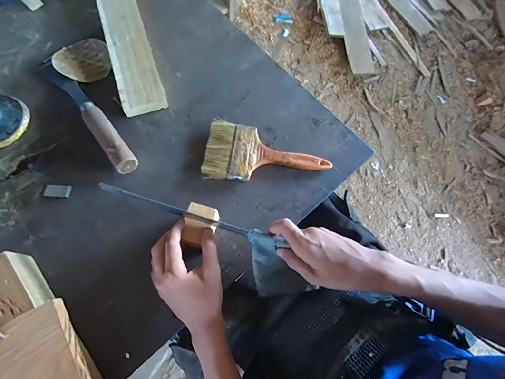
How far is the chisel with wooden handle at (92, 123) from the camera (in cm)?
43.5
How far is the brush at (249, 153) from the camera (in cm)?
43.2
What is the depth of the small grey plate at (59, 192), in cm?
40.4
